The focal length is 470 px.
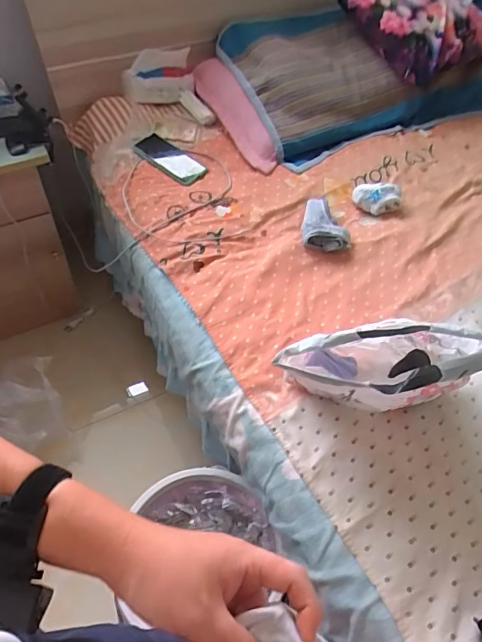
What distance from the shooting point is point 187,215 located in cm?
92.7

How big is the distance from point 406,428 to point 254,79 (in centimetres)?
87.3

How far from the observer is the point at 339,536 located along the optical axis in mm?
564

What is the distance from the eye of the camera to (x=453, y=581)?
51.9 cm

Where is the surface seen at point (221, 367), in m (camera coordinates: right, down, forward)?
(-0.030, 0.072, 0.732)

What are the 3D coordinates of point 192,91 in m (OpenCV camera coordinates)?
(-0.122, -0.579, 1.193)

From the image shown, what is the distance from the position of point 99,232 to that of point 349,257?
2.133 feet

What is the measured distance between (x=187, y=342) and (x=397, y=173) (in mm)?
621

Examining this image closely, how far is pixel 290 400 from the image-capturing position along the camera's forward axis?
680 millimetres

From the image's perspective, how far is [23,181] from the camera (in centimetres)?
99.5

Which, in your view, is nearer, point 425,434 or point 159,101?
point 425,434

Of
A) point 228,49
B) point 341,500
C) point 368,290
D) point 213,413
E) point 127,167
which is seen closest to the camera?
point 341,500

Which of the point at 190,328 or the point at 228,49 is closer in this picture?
the point at 190,328

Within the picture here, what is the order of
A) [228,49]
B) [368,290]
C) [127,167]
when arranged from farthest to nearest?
1. [228,49]
2. [127,167]
3. [368,290]

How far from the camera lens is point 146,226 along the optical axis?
0.936m

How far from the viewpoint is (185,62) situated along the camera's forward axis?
1244 millimetres

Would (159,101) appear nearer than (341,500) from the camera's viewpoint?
No

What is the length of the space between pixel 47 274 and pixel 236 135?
57.0cm

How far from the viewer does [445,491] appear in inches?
22.84

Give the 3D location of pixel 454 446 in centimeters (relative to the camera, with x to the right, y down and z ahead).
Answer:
(28.2, 16.5, 62.4)

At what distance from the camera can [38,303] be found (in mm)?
1219

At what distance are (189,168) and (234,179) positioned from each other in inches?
4.37

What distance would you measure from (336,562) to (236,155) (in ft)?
2.808
